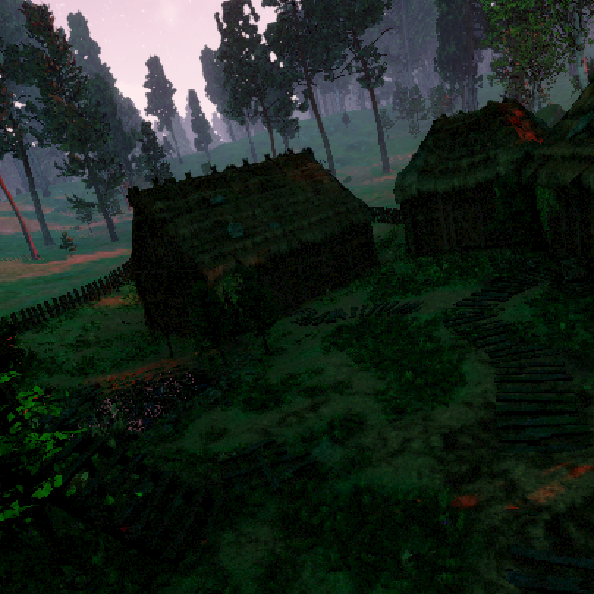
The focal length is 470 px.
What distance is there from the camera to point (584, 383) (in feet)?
34.3

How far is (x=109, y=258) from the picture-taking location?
57.8 meters

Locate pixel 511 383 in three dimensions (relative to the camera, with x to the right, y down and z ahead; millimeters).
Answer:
(4962, 2061, 11129)

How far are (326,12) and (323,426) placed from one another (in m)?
71.1

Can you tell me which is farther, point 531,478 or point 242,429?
point 242,429

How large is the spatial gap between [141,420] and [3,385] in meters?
7.67

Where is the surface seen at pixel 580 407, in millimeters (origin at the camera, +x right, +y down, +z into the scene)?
(5676, 2256, 9665)

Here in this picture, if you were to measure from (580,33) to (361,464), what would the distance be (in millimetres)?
63206

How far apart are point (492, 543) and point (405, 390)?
534 cm

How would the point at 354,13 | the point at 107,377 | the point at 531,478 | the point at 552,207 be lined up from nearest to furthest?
the point at 531,478, the point at 552,207, the point at 107,377, the point at 354,13

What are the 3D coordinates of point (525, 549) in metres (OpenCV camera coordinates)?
(3.16, 3.52, 6.47)

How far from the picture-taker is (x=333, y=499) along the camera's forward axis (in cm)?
838

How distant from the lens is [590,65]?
6730 cm

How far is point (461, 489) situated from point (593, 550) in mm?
2062

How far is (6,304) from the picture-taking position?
4043 centimetres

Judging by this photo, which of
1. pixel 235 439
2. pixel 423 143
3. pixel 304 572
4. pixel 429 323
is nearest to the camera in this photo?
pixel 304 572

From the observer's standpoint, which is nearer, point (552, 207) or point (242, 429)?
point (242, 429)

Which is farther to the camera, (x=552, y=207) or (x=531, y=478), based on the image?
(x=552, y=207)

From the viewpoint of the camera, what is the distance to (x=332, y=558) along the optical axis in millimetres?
6941

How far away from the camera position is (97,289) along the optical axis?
34336 mm

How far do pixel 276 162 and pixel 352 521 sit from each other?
24627mm

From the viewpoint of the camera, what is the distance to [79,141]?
2616 inches

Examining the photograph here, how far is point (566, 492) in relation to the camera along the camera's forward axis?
724 cm
